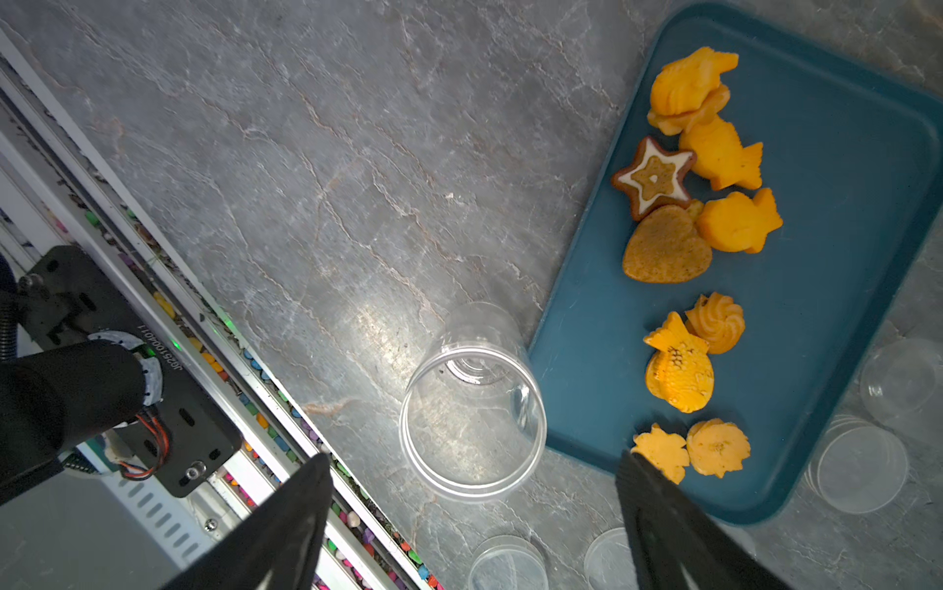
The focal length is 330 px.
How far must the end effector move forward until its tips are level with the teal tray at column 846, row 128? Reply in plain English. To be level with the teal tray at column 846, row 128, the gripper must still advance 19.0 centimeters.
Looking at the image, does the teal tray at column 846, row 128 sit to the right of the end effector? Yes.
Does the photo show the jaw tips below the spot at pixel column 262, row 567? No.
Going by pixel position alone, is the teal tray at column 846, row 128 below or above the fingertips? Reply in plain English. In the camera image, the teal tray at column 846, row 128 is above the fingertips.
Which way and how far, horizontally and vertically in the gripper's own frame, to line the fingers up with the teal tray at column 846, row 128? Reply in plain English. In the end effector's frame, pointing the fingers straight at the teal tray at column 846, row 128 calls for a shift of 25.6 centimeters right and 7.7 centimeters up.
